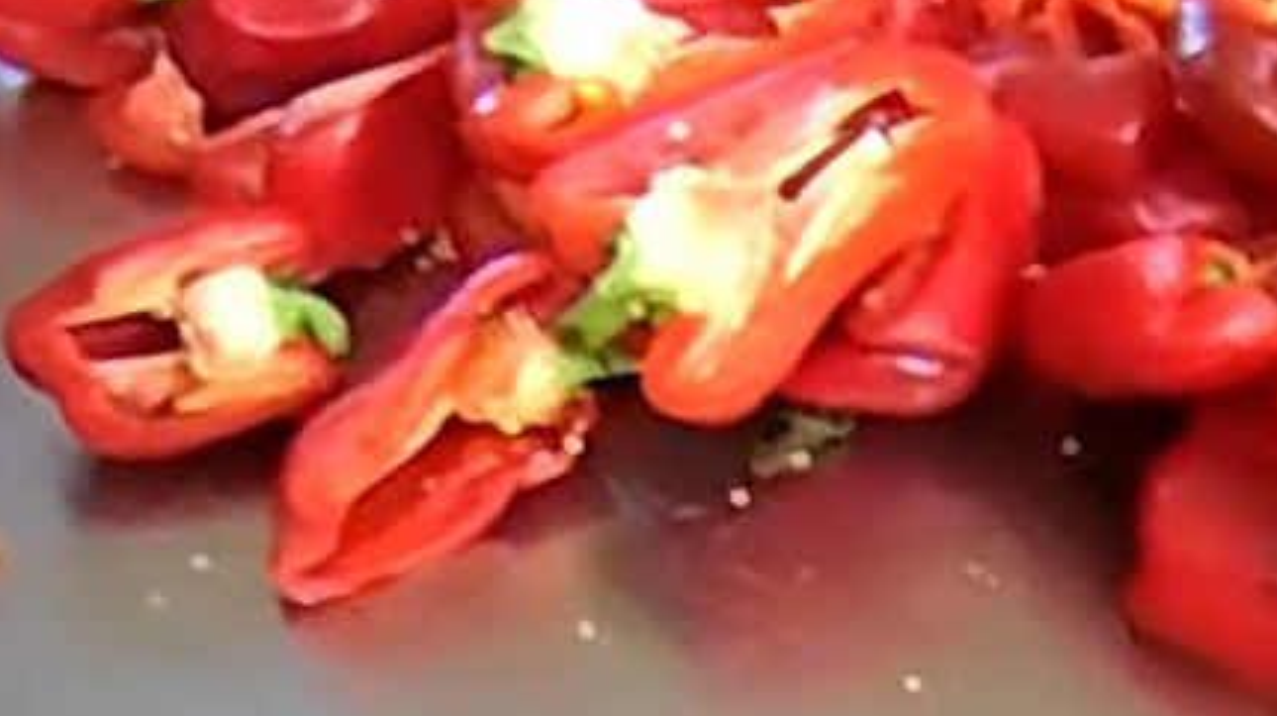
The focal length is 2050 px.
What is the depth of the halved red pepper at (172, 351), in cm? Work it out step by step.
Endpoints: (18, 375), (316, 262)
True span ≈ 9.2 cm
Span in pixels = sqrt((316 - 18)^2 + (375 - 262)^2) = 319 px
Distance = focal length * true span / span in pixels = 2050 * 9.2 / 319 = 59.1 cm
